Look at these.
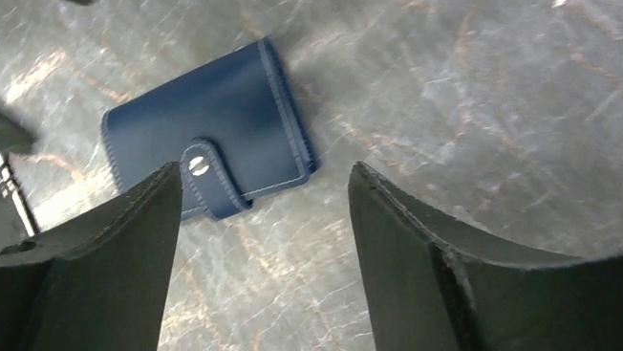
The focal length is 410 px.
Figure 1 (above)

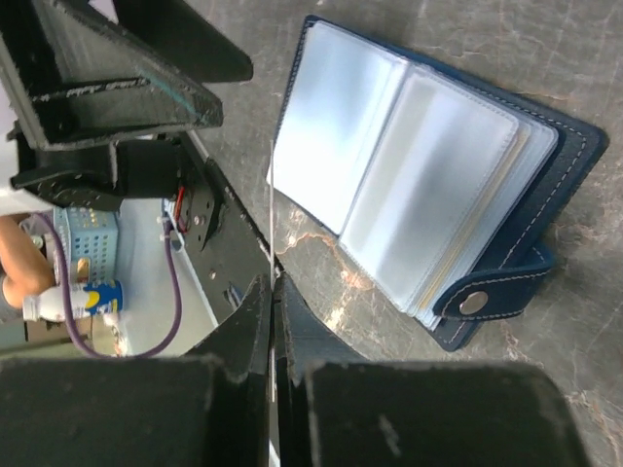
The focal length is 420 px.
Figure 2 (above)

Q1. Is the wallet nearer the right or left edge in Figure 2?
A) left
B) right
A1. B

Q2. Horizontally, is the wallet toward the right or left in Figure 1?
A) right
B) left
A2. B

